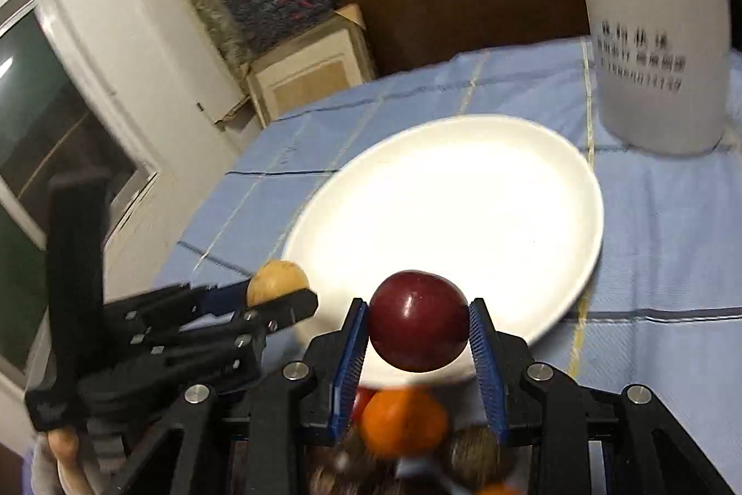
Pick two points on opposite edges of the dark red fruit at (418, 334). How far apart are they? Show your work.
Real size ≈ 3.8 cm
Edges: (418, 270), (418, 373)
Size in the image = 373 − 270 = 103 px
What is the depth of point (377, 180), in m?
0.341
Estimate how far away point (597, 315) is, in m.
0.186
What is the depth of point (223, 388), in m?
0.108
